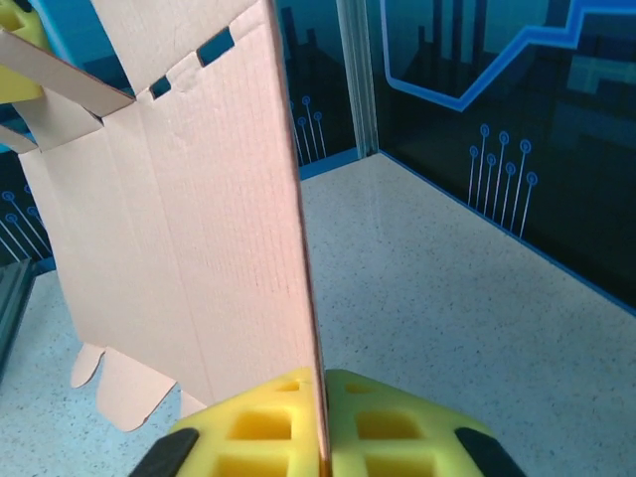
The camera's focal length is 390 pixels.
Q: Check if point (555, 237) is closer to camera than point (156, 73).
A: Nope
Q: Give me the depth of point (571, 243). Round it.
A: 49 cm
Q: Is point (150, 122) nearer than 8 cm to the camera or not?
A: Nope
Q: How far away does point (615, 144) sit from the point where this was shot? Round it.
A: 39 cm
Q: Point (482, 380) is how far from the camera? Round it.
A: 39 cm
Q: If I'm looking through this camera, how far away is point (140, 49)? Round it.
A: 13 cm
